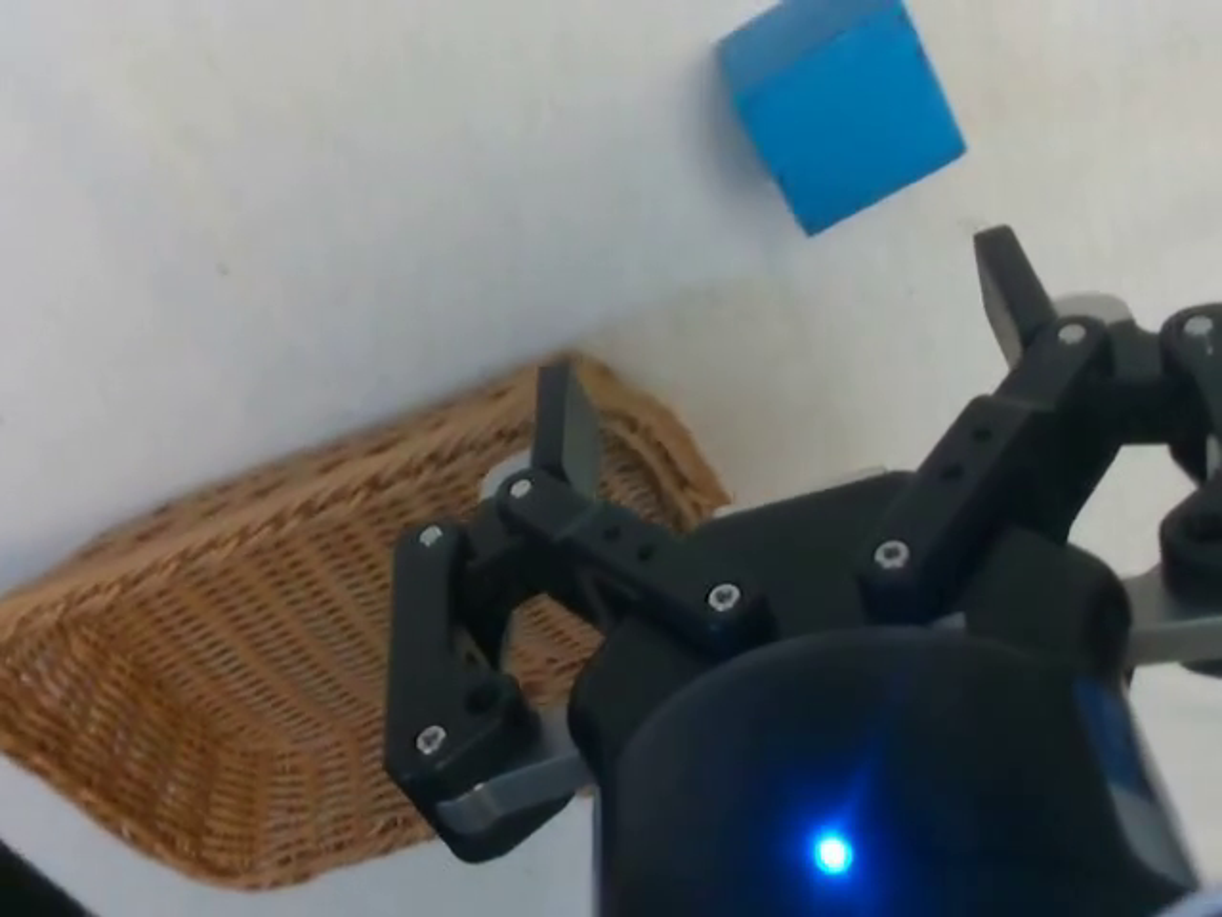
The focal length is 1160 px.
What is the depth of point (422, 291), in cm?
40.0
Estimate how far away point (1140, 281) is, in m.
0.407
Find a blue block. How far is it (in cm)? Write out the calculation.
Location: (841, 109)
Endpoints: (751, 141), (925, 51)
Span in the image = √((925 - 751)² + (141 - 51)²) = 196 px
Actual span ≈ 4.9 cm
Distance = focal length × actual span / span in the image = 1160 × 4.9 / 196 = 29.0 cm
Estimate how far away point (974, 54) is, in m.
0.355
